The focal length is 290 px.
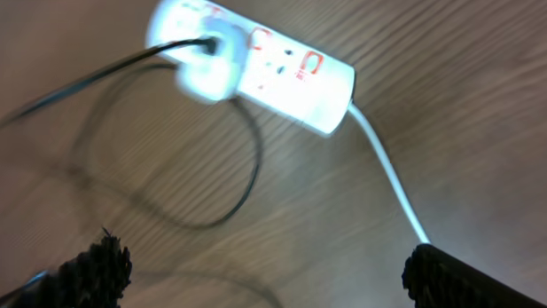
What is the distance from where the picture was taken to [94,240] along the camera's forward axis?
1.299 ft

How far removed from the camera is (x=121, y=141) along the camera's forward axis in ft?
1.168

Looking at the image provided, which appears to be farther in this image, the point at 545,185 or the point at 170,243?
the point at 170,243

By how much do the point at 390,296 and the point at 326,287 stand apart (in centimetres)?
6.9

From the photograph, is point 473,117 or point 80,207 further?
point 80,207

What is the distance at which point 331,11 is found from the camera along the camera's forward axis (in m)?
0.274

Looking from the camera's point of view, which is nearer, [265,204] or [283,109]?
[283,109]

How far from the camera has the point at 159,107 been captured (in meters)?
0.335

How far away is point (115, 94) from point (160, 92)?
0.061 meters

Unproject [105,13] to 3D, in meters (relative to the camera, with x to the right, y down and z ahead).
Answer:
(-0.195, -0.162, 0.329)

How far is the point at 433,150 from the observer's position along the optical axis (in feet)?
0.908

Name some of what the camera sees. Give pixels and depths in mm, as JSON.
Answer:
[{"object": "socket", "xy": [285, 82], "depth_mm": 271}]

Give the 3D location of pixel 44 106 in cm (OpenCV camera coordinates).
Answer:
(-30.0, -6.2, 37.4)

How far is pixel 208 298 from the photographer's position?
0.370 m

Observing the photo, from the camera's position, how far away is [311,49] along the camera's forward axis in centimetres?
26.9

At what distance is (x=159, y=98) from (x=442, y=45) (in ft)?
0.979

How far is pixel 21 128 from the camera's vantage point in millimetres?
389

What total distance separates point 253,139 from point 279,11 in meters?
0.133
